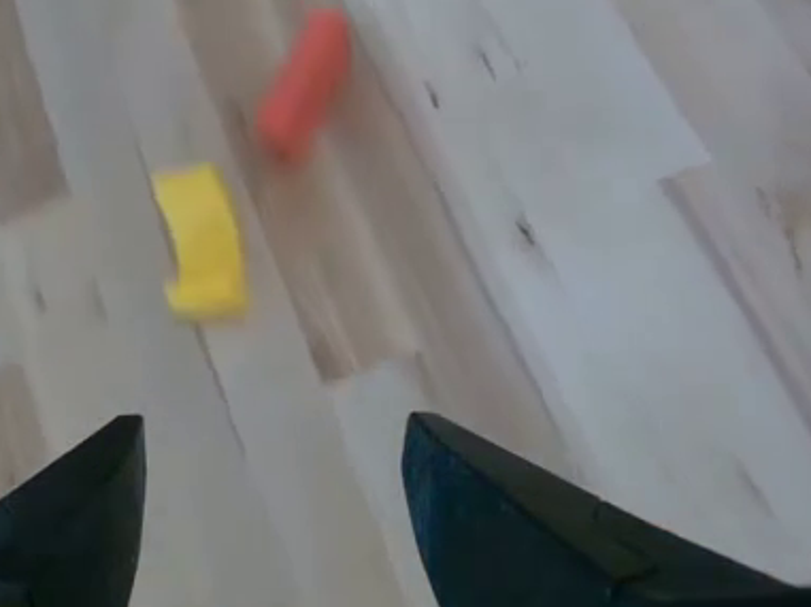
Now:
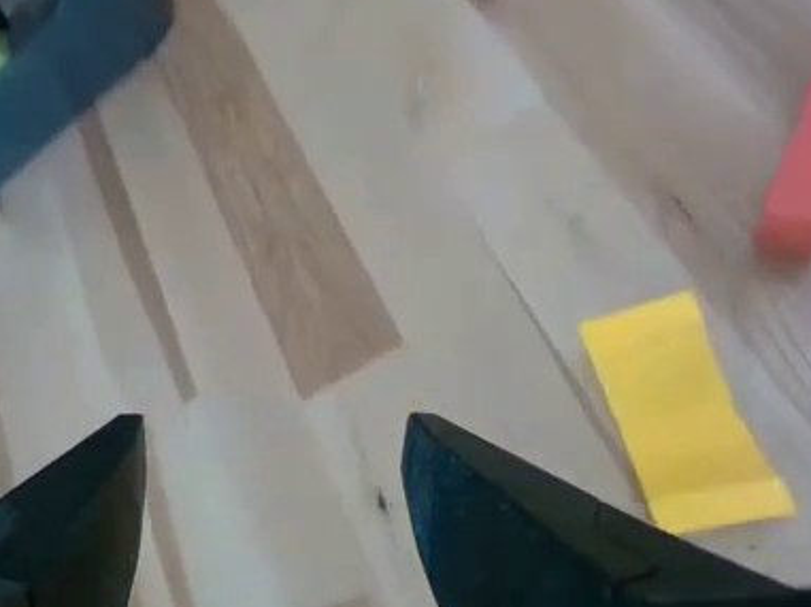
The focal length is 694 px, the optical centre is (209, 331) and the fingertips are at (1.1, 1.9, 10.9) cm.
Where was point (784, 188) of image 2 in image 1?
[271, 105]
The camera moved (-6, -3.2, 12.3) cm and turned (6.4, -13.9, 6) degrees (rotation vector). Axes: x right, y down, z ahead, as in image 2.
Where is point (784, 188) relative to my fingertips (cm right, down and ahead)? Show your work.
Match in image 1: (271, 105)
Lens distortion: small
Without the rotation = (271, 105) rotated by (-6.4, 13.9, -6) degrees = (422, 165)
Disparity in x = 422 - 784 = -362 px
Pixels from centre = 422 - 209 = 213 px
Depth = (focal length * move right - pixels from centre * move ahead) / disparity = (694 * (-6) - 213 * 12.3) / (-362) = (-4164 - 2619.9) / (-362) = -6783.9 / (-362) = 18.7 cm
Right of the camera ~ 15.7 cm
Down from the camera ~ -3.9 cm
Offset = (right, down, depth) - fingertips = (15.7, -3.9, 18.7) - (1.1, 1.9, 10.9) = (14.6, -5.8, 7.8) cm
Would the fingertips close on that exact spot? no
